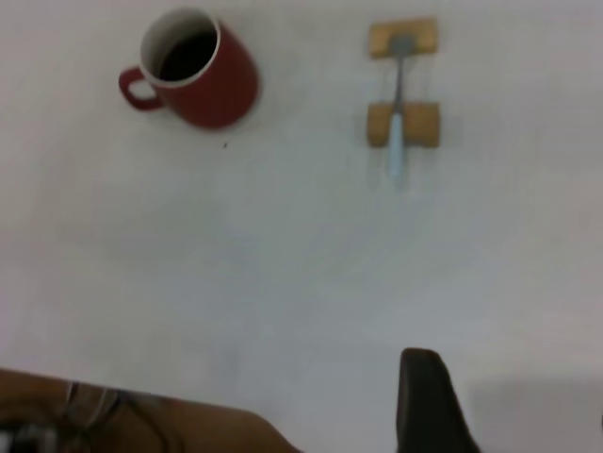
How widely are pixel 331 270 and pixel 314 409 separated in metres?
0.12

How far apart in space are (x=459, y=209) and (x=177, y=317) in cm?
26.6

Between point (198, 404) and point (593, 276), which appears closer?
point (593, 276)

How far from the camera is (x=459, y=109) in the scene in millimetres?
500

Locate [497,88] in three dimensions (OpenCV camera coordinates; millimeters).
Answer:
(172, -123, 496)

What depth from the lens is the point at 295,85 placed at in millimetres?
553

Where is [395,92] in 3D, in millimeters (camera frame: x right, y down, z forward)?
(89, -127, 521)

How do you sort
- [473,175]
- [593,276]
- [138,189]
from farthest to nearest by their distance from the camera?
[138,189]
[473,175]
[593,276]

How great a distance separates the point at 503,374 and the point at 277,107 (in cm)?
30.9

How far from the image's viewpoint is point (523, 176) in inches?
18.52

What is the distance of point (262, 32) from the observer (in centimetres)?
57.9

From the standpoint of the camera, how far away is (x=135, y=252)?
0.55 meters

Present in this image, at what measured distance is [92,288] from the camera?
55.8 centimetres

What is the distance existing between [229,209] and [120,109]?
0.572ft

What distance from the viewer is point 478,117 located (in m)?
0.49

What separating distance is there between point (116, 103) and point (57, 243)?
0.515 ft

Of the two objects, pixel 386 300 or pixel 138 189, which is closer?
pixel 386 300

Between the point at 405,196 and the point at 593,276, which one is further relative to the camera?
the point at 405,196

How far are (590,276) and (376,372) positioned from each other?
17.8 centimetres

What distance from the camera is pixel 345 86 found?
53.7 cm

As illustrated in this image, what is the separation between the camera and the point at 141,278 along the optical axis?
545 millimetres

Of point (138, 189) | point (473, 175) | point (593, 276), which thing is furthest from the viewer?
point (138, 189)

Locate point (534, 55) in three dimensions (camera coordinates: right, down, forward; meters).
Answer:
(0.204, -0.151, 0.495)
